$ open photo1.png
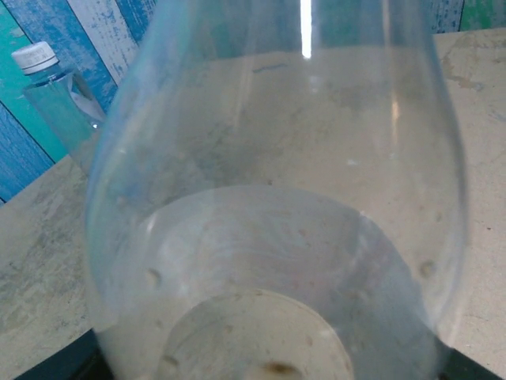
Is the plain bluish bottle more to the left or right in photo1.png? left
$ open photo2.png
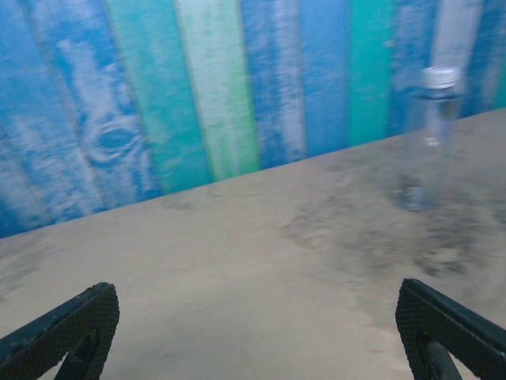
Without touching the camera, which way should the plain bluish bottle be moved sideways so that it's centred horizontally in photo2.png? left
